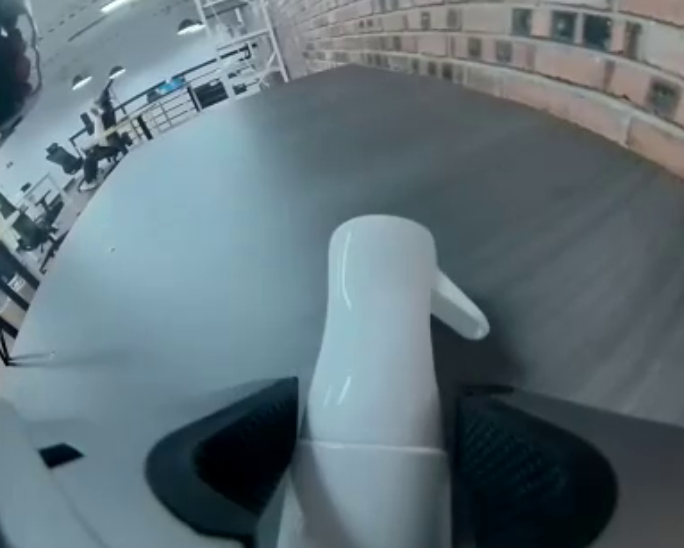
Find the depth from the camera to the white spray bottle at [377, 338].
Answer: around 9.0 cm
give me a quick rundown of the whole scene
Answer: A gripper is around a white spray bottle, with a broad grey tabletop behind it. A brick wall runs along the upper right. The upper left shows a bright workspace with hanging lamps, chairs and a person sitting down.
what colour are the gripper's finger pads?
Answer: Black
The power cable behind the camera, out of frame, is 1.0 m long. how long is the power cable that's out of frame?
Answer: The power cable is 1.0 m long.
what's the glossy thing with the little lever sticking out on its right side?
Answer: A spray bottle
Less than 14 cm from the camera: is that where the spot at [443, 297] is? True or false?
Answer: true
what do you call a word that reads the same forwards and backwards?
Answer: It's called a palindrome.
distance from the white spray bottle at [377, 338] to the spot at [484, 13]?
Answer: around 60.9 cm
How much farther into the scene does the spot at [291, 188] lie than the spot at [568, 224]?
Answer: around 11.9 cm
